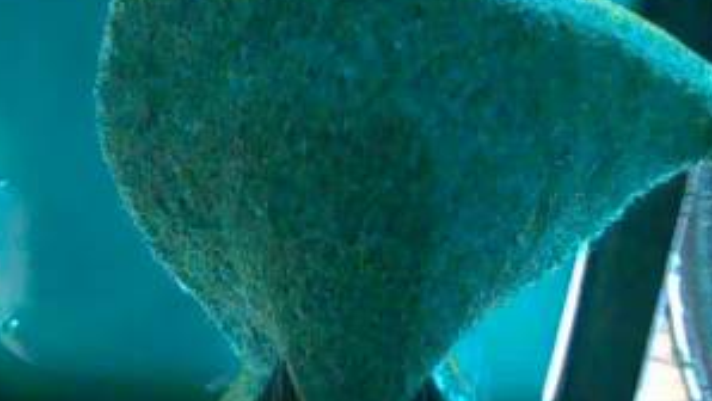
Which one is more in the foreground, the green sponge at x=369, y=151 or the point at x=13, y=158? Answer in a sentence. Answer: The green sponge at x=369, y=151 sits closer.
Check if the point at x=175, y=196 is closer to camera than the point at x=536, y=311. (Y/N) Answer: Y
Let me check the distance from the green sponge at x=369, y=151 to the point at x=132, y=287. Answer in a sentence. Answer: They're about 16.3 centimeters apart.
